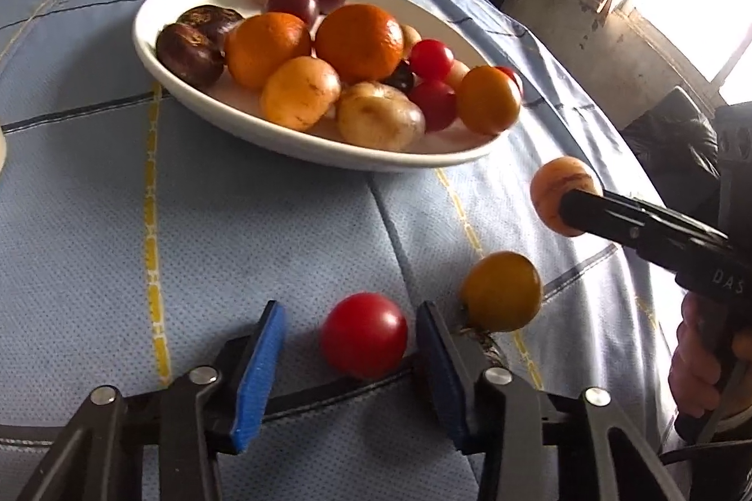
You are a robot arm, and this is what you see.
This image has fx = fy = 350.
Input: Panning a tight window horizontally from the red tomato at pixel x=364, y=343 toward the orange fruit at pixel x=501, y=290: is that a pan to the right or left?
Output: right
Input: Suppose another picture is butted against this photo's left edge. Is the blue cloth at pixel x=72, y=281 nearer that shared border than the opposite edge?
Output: yes
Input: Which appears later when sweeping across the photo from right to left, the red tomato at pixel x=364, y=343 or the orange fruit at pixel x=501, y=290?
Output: the red tomato
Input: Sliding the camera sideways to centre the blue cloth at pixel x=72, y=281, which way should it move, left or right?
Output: left
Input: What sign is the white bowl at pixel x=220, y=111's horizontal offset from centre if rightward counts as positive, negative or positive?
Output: negative
